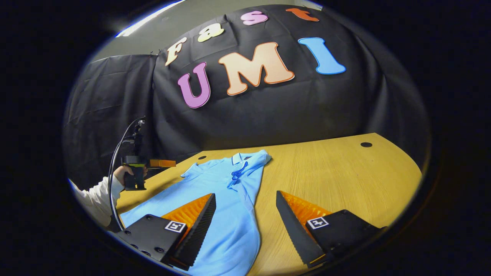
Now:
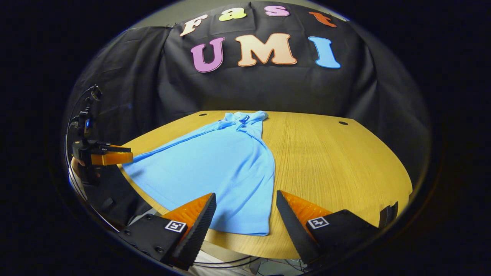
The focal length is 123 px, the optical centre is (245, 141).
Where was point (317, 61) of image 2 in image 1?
[317, 69]
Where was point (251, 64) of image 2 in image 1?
[241, 91]
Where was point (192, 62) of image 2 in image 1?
[182, 97]
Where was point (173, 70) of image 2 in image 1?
[166, 107]
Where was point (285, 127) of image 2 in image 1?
[294, 176]
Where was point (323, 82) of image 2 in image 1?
[331, 94]
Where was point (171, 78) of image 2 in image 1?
[167, 116]
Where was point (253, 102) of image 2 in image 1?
[255, 138]
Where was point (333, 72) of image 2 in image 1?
[339, 79]
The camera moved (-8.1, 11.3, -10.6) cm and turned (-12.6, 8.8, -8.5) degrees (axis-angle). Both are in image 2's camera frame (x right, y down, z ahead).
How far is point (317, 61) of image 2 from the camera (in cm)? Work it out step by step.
Match in image 1: (317, 69)
Lens distortion: too large to triangulate
Depth by eye ~ 46.0 cm
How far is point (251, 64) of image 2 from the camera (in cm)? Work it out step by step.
Match in image 1: (241, 91)
Lens distortion: too large to triangulate
Depth by eye ~ 60.6 cm
